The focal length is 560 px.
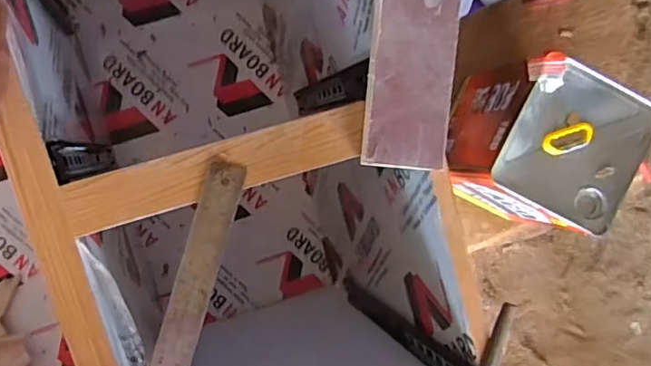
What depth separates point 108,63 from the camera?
1.039 metres

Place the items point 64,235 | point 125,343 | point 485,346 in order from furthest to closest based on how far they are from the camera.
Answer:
point 485,346, point 125,343, point 64,235

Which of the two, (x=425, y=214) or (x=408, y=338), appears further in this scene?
(x=408, y=338)

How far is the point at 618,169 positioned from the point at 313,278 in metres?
0.579

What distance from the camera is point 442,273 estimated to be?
2.082ft

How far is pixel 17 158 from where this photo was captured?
0.476m

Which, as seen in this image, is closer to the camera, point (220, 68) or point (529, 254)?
point (220, 68)

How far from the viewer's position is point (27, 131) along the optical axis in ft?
1.561

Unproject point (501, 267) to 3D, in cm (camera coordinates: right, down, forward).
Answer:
(39.2, 19.3, 132.1)

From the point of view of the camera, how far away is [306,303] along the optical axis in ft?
3.758

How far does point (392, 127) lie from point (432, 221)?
13.1cm

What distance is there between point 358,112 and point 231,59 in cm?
61.2

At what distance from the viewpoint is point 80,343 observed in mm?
500

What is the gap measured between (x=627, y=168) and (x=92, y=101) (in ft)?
3.142

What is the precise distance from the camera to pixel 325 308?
44.54 inches

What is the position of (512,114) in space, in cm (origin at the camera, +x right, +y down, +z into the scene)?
(30.6, -11.2, 98.7)

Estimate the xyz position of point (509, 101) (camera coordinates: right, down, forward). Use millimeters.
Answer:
(310, -138, 1020)

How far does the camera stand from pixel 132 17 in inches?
41.24

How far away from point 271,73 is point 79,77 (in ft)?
1.216

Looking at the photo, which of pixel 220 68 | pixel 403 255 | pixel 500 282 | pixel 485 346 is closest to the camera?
pixel 485 346

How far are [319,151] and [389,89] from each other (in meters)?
0.088

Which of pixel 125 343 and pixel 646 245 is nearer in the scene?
pixel 125 343

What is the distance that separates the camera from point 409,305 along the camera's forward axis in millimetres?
766
